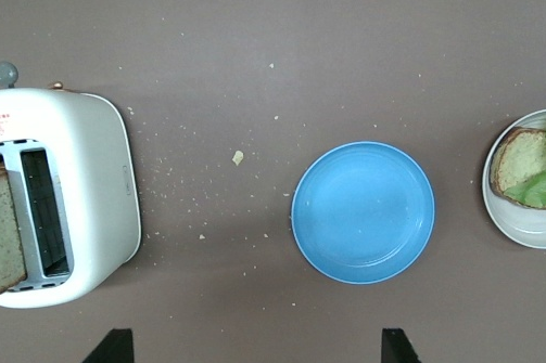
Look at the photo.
Which vertical line of a 3x3 composition grid lies farther from the white toaster: right or left? Answer: right
If the arm reached for the image centre instead of the white toaster, which way would it be off from the white toaster, right or left? Answer: right
